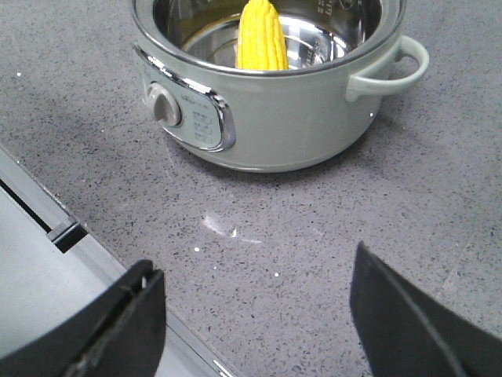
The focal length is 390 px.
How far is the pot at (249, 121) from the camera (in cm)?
32.1
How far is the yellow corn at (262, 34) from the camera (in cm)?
38.1
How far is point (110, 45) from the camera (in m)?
0.52
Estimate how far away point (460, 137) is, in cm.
41.4
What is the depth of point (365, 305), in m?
0.10
